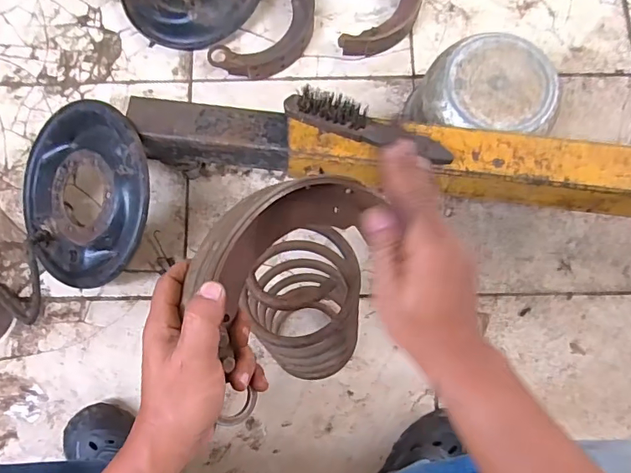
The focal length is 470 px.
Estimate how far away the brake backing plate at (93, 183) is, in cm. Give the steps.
Edges: (86, 100), (86, 289)
Physical span across the view ~ 28.7 cm
Apparent span = 289 - 100 = 189 px
Depth = focal length * physical span / apparent span = 470 * 28.7 / 189 = 71.4 cm
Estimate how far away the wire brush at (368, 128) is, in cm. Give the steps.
Edges: (284, 104), (453, 156)
Physical span across the view ~ 23.5 cm
Apparent span = sqrt((453 - 284)**2 + (156 - 104)**2) = 177 px
Depth = focal length * physical span / apparent span = 470 * 23.5 / 177 = 62.4 cm
